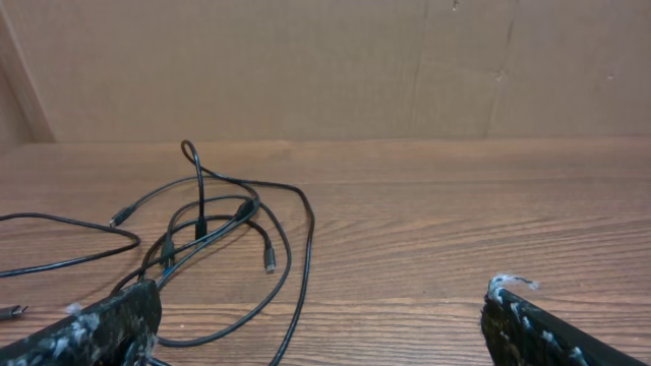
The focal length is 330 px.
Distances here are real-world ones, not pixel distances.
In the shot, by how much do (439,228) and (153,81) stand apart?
0.52m

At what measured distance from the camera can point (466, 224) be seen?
396 millimetres

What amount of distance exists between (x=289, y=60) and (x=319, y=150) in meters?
0.16

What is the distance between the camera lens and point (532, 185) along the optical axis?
1.545 feet

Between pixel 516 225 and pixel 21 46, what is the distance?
2.568 feet

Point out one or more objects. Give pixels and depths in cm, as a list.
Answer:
- cardboard wall (304, 61): 54.5 cm

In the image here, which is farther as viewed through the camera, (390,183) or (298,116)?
(298,116)

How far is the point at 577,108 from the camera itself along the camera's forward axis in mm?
596

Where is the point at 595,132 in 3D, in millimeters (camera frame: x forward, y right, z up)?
(621, 512, 97)

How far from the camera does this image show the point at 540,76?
56.5cm

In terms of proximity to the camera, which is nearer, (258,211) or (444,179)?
(258,211)

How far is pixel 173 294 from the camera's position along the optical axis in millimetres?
307

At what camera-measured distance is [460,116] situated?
23.55 inches

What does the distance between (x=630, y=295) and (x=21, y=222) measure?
2.200 ft

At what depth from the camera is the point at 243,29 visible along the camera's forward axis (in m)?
0.52

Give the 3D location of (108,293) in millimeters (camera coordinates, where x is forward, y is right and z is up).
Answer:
(309, -206, -104)

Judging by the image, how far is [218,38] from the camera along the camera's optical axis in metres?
0.52

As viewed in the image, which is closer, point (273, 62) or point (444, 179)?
point (444, 179)
